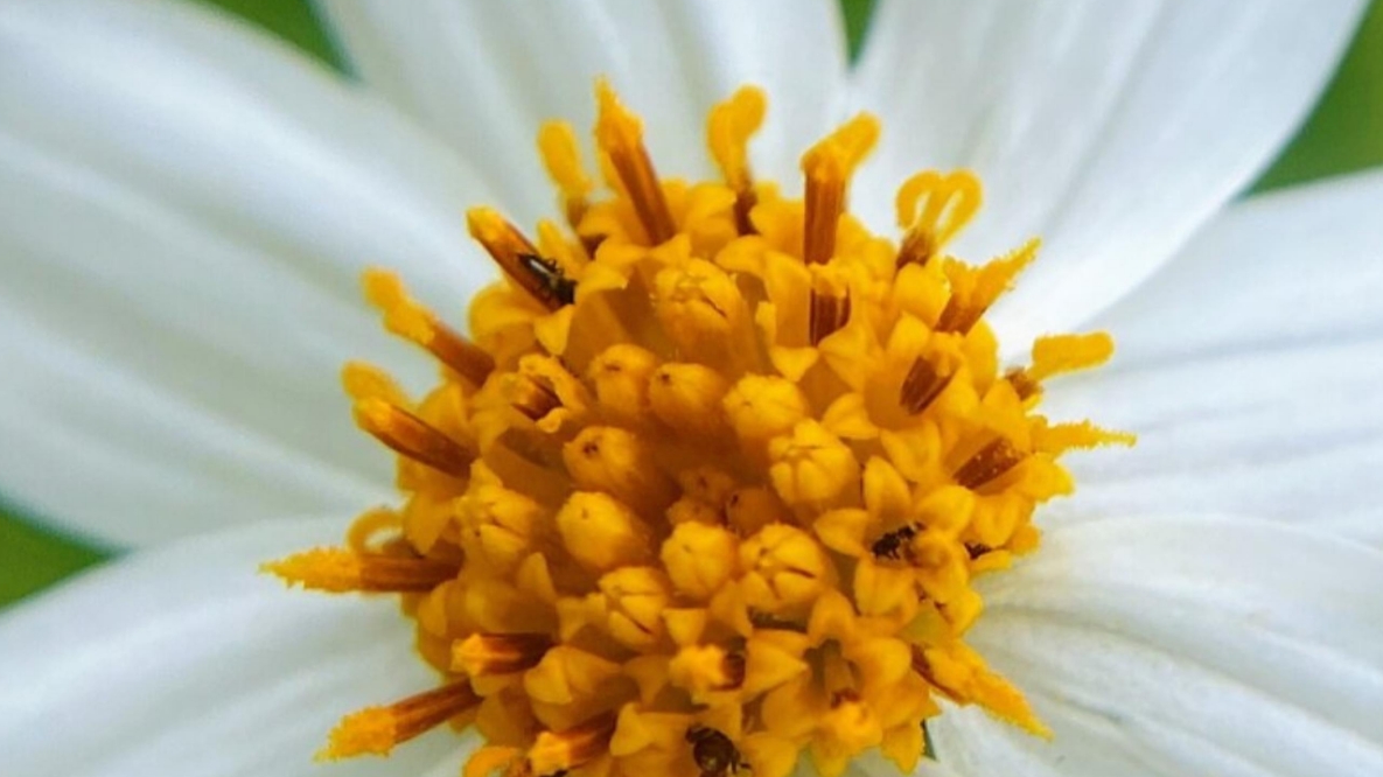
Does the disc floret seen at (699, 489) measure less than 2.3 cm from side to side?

Yes.

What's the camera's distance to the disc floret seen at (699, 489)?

About 5.4 cm.

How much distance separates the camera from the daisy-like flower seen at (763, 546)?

About 5.2 cm.

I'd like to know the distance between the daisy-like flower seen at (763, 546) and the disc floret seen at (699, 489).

About 0.2 cm.

